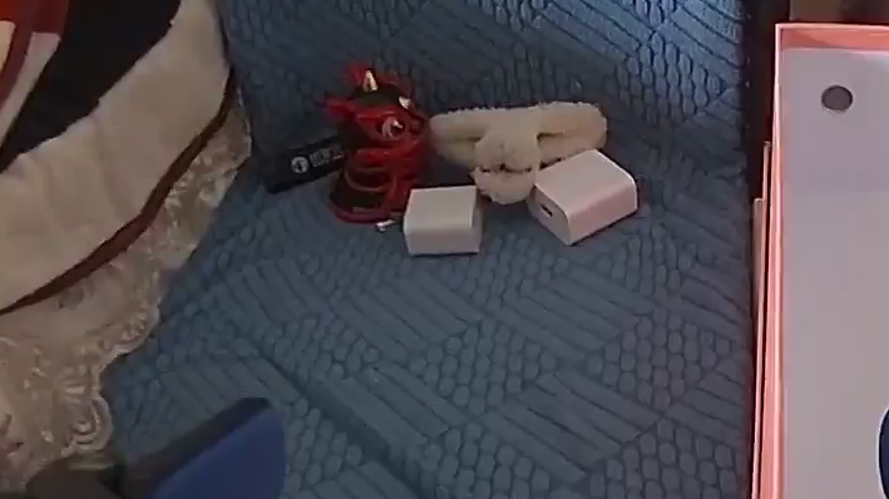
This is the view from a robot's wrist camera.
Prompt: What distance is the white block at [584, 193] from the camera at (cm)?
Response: 55.4cm

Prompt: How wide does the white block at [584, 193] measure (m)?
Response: 0.061m

